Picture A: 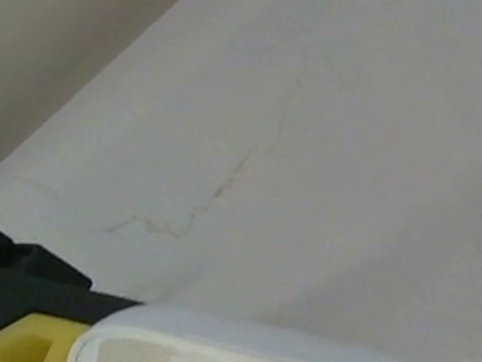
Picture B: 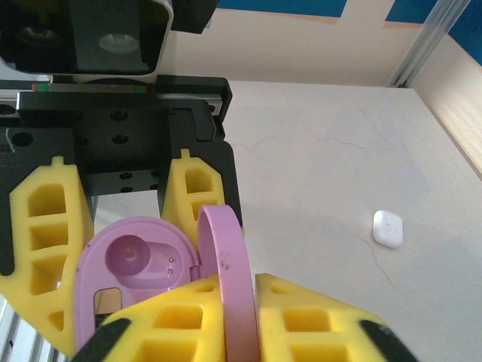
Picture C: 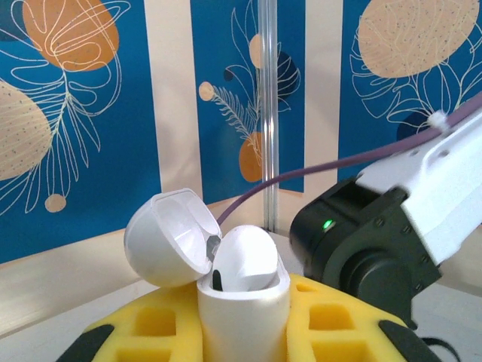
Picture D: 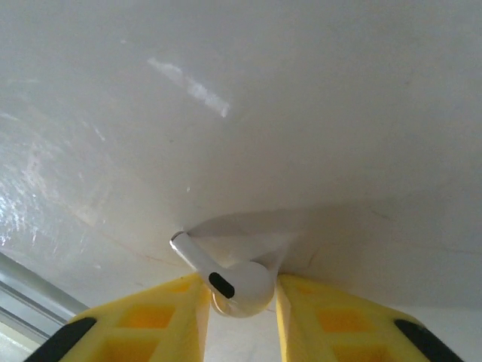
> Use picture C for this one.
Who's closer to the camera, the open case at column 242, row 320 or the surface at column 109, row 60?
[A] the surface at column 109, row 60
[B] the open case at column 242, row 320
B
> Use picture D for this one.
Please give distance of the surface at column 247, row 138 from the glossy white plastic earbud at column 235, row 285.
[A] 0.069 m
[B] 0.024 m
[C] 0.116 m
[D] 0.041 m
D
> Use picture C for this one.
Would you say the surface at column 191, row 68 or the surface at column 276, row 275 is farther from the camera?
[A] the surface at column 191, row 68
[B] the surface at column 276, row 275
A
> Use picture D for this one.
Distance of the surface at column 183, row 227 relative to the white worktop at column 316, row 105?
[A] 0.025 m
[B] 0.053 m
B
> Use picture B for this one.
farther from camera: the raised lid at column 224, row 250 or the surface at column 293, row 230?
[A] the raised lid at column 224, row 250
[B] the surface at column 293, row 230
B
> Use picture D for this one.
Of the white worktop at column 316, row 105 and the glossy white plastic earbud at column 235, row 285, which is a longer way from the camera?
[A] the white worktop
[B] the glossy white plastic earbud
B
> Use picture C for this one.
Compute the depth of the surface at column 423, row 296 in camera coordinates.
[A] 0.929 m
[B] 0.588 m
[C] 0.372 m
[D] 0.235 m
B
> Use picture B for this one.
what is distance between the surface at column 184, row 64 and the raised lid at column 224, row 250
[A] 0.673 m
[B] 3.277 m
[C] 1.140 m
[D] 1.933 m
A
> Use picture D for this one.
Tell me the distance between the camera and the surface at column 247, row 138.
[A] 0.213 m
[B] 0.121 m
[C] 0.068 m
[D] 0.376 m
C
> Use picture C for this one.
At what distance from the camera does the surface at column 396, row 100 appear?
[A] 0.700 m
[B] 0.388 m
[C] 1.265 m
A
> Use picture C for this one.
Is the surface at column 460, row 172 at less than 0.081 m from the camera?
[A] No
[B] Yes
A
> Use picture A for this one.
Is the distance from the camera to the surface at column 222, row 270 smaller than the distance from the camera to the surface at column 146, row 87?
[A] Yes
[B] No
A
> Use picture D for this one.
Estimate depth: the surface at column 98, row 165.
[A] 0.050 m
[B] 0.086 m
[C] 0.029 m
B
